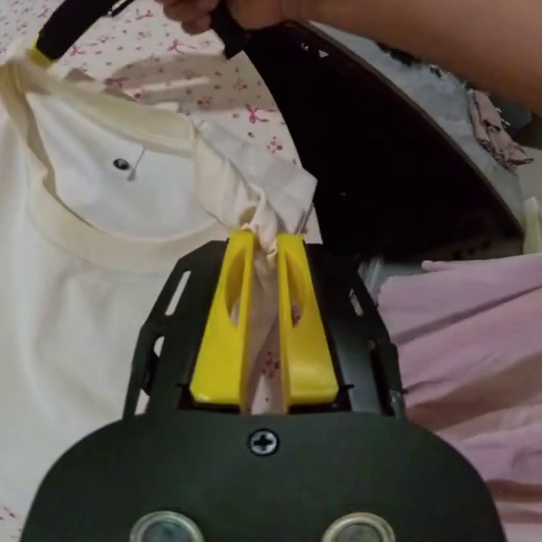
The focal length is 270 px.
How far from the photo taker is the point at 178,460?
0.046 metres

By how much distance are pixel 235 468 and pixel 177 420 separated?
0.017m

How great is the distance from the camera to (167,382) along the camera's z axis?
0.066m

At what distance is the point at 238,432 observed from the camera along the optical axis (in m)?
0.052

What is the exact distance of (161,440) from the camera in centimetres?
4.9

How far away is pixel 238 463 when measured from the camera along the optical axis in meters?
0.047

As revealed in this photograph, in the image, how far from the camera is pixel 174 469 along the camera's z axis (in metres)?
0.044

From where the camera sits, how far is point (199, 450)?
48mm

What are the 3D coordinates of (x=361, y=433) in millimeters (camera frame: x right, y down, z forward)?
(20, 36, 51)

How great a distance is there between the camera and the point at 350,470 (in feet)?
0.148

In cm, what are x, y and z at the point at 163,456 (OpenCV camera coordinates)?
(-2.2, 4.0, 4.6)

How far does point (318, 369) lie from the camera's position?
72 mm

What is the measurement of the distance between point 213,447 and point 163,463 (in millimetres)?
11

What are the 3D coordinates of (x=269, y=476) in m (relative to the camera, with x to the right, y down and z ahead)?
(0.000, 0.041, 0.045)
